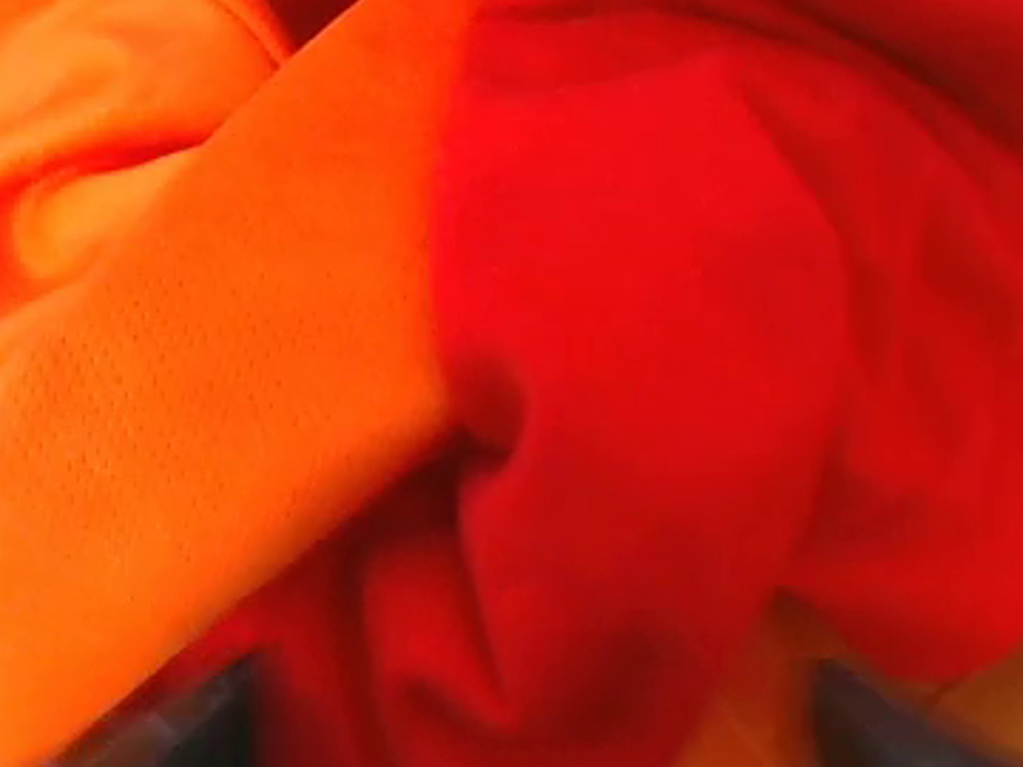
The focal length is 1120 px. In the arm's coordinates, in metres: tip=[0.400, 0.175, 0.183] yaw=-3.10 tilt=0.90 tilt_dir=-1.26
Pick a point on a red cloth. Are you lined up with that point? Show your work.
Red cloth: pixel (942, 240)
Where the gripper would land if lowered straight down: (542, 682)
Offset right in the image ≈ 0.051 m
Offset up in the image ≈ 0.063 m
Image right, in the arm's axes = (cos(yaw), sin(yaw)) = (cos(-3.10), sin(-3.10)) = (-0.999, -0.042)
Image up, in the arm's axes = (-sin(yaw), cos(yaw)) = (0.042, -0.999)
Move = offset right × image right + offset up × image up = 0.051 × (-0.999, -0.042) + 0.063 × (0.042, -0.999) = (-0.048, -0.065) m
Target = tip + move = (0.400, 0.175) + (-0.048, -0.065) = (0.352, 0.110) m
Distance to move = √((-0.048)² + (-0.065)²) = 0.081 m
Lined up (within 0.02 m)? 0.081 ≥ 0.02, so no
